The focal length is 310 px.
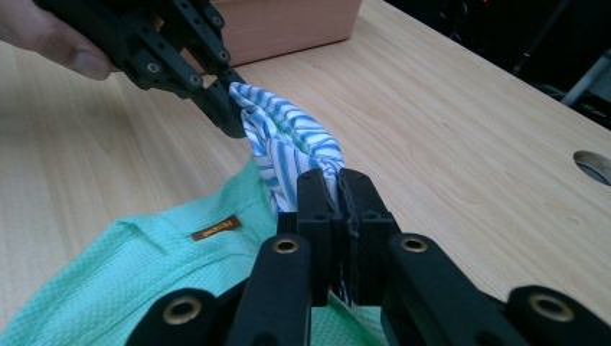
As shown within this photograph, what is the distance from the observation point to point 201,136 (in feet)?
0.88

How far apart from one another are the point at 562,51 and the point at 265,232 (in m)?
1.88

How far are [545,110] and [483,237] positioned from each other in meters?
0.24

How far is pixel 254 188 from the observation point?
22.8 cm

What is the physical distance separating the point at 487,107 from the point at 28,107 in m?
0.45

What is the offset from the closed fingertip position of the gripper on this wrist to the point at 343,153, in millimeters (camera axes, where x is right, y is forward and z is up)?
(26, 163, 26)

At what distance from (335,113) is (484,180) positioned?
0.15 meters

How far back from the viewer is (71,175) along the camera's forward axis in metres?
0.22

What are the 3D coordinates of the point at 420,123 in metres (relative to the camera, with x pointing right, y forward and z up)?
(0.119, 0.320, 0.052)

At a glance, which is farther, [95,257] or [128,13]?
[95,257]

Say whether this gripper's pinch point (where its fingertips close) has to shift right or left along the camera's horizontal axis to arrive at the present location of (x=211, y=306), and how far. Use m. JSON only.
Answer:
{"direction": "left", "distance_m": 0.026}

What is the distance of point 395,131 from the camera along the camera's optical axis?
1.003ft

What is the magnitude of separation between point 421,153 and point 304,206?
0.762ft

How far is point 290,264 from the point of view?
0.212ft

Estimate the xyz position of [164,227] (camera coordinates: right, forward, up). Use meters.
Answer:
(-0.090, 0.201, -0.034)

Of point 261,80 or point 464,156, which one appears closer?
point 464,156

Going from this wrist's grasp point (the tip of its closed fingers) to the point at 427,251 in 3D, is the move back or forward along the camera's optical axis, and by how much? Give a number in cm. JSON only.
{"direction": "back", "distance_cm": 4.4}

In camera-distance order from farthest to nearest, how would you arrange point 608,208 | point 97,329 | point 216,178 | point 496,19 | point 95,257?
point 496,19, point 608,208, point 216,178, point 95,257, point 97,329

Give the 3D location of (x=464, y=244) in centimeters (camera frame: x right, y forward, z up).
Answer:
(11.8, 22.9, -5.2)

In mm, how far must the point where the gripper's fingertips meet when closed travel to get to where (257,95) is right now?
94

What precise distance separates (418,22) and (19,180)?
1.747ft

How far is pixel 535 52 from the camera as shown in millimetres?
1553

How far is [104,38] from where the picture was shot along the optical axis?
157mm

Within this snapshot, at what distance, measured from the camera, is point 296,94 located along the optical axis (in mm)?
325

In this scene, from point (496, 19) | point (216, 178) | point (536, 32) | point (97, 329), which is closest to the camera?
point (97, 329)

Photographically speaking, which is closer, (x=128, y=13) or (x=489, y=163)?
(x=128, y=13)

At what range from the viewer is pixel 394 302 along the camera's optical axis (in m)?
0.07
